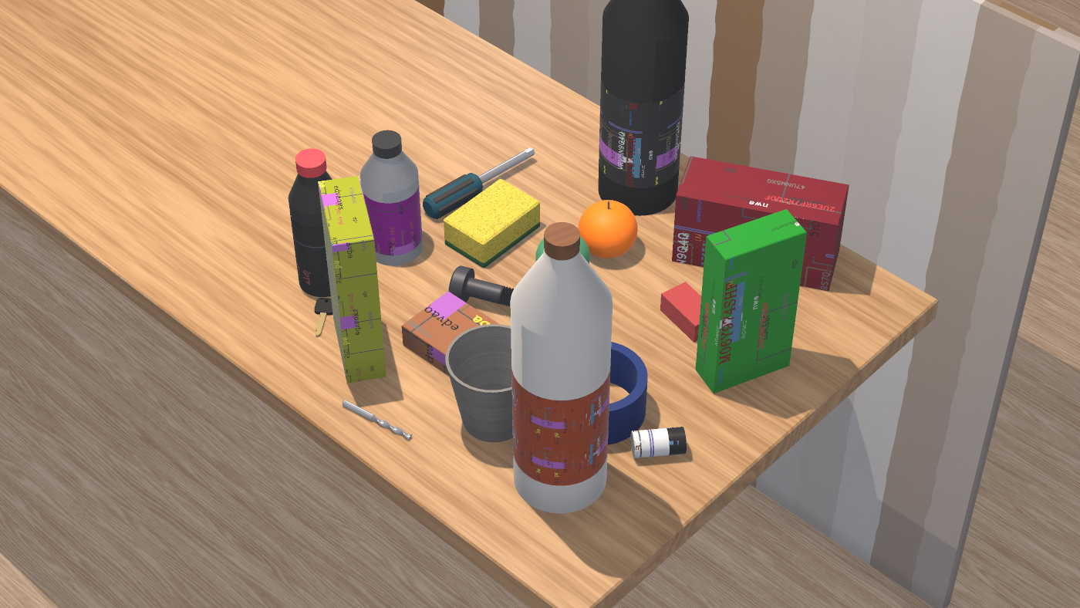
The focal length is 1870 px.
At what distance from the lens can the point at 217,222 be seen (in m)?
2.026

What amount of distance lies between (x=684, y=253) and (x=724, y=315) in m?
0.209

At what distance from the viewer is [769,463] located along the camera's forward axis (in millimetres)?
1809

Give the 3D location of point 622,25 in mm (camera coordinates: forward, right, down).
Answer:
(1872, 83, -280)

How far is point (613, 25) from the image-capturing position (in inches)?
74.03

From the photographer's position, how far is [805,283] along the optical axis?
194.8cm

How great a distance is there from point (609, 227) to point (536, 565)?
0.410 m

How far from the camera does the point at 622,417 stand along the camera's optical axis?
1775 mm

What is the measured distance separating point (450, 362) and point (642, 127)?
353 millimetres

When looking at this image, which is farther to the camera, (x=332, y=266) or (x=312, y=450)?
(x=312, y=450)

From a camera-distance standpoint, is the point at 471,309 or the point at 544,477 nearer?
the point at 544,477

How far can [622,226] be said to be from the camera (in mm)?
1946

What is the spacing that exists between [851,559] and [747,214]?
33.07 inches

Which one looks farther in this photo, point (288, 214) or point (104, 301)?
point (104, 301)

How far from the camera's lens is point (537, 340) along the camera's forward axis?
158.3cm

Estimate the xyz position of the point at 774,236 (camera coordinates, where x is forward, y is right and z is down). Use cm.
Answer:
(173.8, 21.9, -6.3)

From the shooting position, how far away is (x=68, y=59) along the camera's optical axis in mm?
2235
